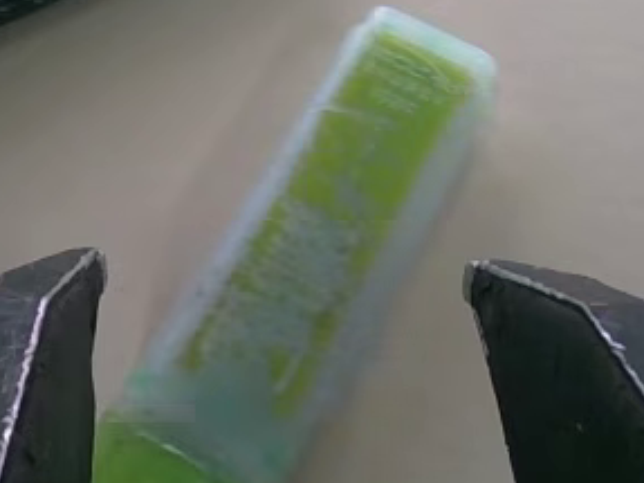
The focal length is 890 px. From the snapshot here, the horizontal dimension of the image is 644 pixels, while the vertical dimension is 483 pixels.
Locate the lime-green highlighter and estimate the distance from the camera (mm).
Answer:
(344, 185), 129 mm

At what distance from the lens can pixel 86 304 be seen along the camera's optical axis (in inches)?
3.34

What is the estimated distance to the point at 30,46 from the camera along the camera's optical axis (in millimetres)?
151

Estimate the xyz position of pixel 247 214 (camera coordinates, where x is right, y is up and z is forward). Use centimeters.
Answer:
(-1.1, 0.4, 12.7)

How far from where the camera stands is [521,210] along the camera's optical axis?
150 millimetres

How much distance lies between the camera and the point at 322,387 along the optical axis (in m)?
0.119

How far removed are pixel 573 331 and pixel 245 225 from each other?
5.6 cm

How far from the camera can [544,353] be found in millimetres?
87

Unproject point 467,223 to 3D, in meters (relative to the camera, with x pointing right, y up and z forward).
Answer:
(0.023, 0.003, 0.148)

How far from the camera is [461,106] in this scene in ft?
0.452

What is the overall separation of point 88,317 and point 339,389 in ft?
0.170

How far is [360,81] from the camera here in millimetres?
136

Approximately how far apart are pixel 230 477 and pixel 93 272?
3.7cm

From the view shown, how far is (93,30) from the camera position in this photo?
15.4 cm
